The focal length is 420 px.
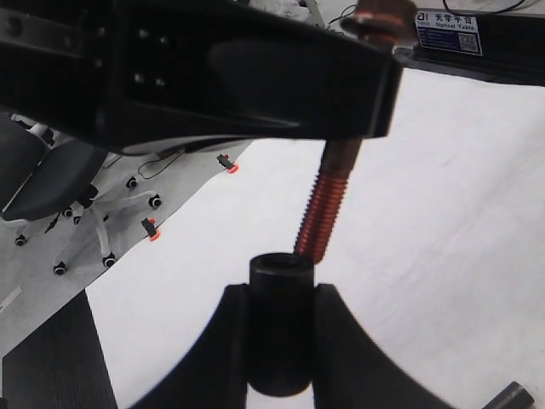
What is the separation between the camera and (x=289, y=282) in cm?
10.4

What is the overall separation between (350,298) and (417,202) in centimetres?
13.1

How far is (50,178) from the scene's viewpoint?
1.880m

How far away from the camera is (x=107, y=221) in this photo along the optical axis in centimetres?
223.5

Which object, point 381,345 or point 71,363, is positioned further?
point 71,363

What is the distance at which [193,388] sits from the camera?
7.2 cm

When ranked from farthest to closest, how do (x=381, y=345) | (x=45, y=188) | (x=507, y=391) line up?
(x=45, y=188) → (x=381, y=345) → (x=507, y=391)

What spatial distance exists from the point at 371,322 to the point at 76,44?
1.187 ft

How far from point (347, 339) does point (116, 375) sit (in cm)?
50.0

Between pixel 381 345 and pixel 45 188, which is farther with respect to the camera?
pixel 45 188

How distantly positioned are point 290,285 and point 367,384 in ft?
0.113

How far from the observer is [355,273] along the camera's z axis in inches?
17.22

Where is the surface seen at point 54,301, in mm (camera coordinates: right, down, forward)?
(-1018, 523, 1943)

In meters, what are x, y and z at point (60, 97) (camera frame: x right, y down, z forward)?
(-0.050, -0.021, 0.098)

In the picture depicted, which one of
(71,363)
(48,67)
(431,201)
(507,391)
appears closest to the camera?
(48,67)

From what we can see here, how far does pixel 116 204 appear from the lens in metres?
2.178

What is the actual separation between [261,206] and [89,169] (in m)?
1.475

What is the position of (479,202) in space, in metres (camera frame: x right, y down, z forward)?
(0.203, 0.016, 0.426)

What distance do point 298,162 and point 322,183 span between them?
0.499m

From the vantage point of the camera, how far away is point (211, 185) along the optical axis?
67.7 cm

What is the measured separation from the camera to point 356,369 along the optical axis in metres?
0.078

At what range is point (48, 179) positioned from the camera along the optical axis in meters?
1.889

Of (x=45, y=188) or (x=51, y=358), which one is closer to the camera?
(x=51, y=358)
